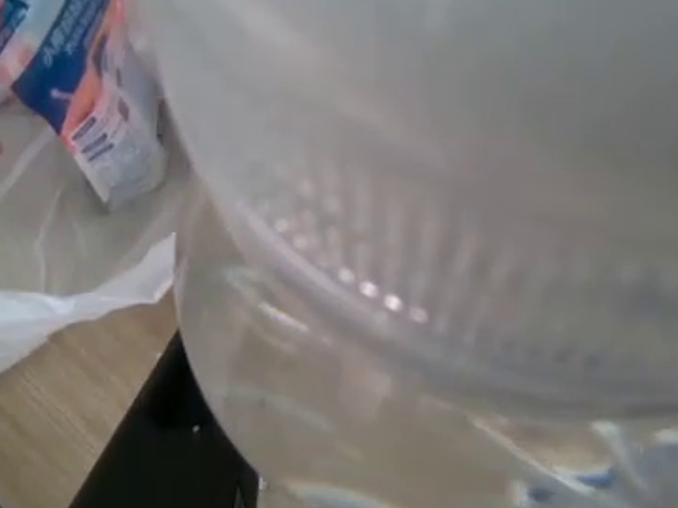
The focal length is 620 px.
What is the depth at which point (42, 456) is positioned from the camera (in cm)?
38.3

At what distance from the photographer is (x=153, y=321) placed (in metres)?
0.430

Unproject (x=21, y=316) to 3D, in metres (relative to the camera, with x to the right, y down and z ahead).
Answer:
(-0.179, 0.035, 0.356)

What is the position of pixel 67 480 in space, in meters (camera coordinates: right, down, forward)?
(-0.165, 0.138, 0.379)

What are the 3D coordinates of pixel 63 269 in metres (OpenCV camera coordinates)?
(-0.197, 0.011, 0.453)

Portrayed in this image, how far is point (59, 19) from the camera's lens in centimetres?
41.3

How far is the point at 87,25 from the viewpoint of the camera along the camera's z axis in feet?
1.408

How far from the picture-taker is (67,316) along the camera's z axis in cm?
35.3

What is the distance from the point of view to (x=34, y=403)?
396mm

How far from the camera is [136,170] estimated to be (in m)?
0.473

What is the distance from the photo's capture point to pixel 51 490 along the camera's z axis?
0.376 meters

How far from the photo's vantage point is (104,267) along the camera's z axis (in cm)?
46.2
